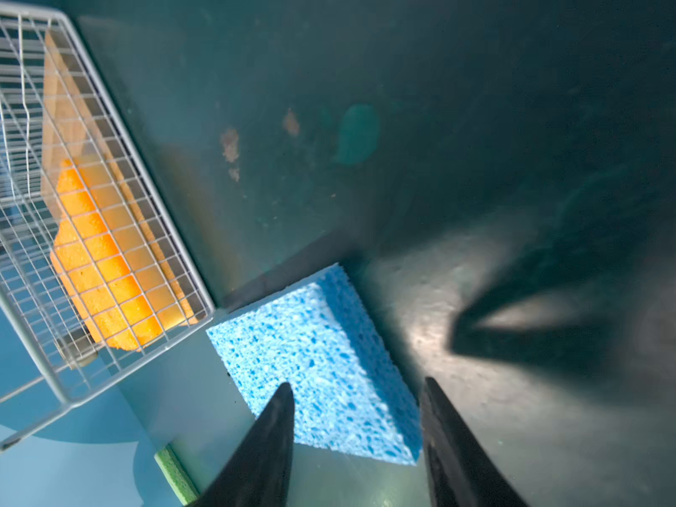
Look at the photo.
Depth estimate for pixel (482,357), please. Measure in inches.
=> 3.8
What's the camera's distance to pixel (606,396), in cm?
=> 7.9
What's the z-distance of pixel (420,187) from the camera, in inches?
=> 3.4
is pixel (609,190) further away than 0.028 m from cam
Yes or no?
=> yes
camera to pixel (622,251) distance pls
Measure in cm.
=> 6.2
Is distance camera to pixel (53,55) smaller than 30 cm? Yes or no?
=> yes
